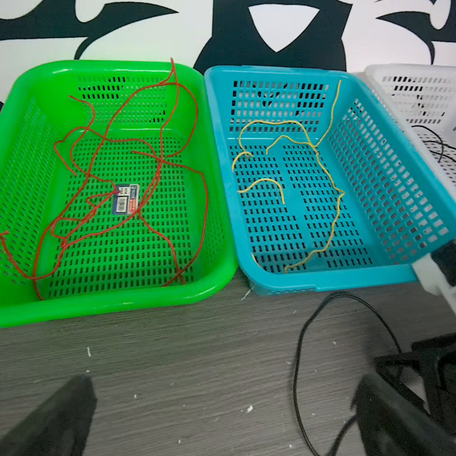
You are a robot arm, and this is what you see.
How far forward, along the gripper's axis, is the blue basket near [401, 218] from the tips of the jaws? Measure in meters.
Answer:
0.279 m
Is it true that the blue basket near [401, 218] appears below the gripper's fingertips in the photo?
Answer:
no
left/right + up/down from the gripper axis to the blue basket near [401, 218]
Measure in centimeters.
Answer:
24.6 cm right / 5.8 cm down
